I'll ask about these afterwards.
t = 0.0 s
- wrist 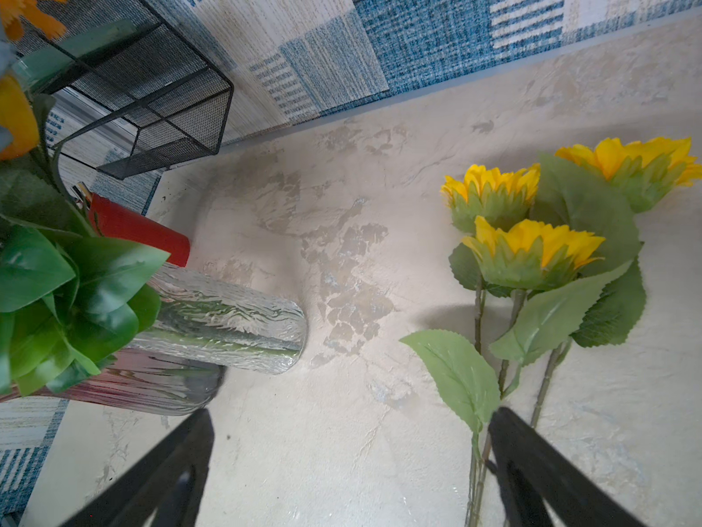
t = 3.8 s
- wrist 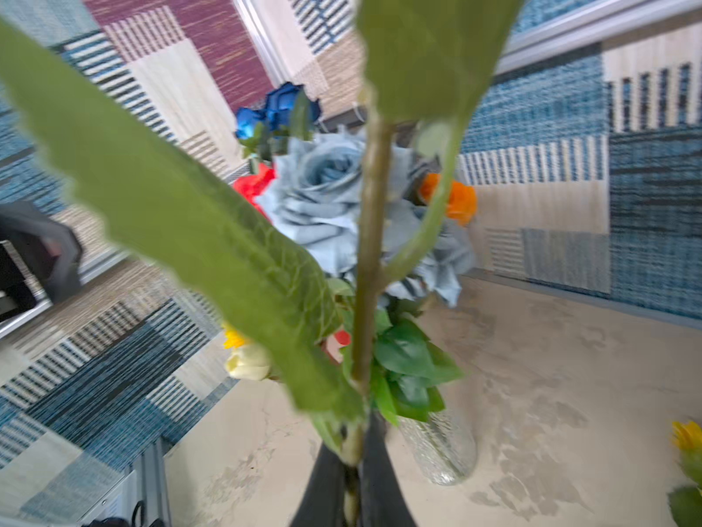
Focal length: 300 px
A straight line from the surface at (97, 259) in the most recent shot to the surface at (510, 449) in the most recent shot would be 30.9 inches long.
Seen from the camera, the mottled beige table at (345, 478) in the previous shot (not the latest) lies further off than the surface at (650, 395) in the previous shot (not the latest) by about 3.2 inches.
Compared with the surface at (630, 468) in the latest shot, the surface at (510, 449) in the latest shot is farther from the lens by 2.5 inches.
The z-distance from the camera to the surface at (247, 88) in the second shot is 28.6 inches.
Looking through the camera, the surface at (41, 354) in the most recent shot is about 23.2 inches away.
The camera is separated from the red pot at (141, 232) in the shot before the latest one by 19.3 inches.
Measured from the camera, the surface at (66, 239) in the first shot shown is 6.9 inches away.
